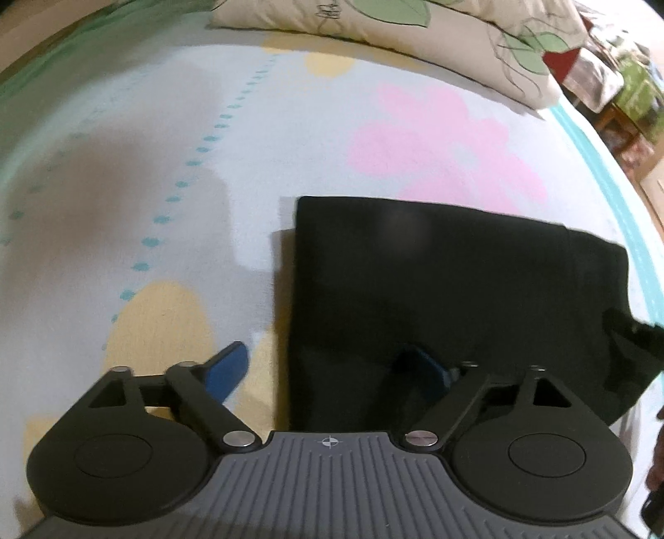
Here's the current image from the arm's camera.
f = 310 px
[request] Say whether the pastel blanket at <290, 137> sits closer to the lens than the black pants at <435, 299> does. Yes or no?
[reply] no
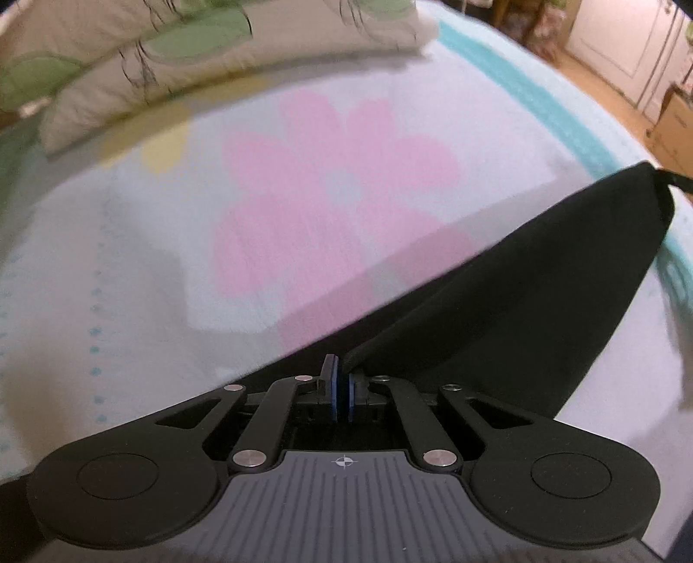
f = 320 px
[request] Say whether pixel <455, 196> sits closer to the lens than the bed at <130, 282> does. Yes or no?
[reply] no
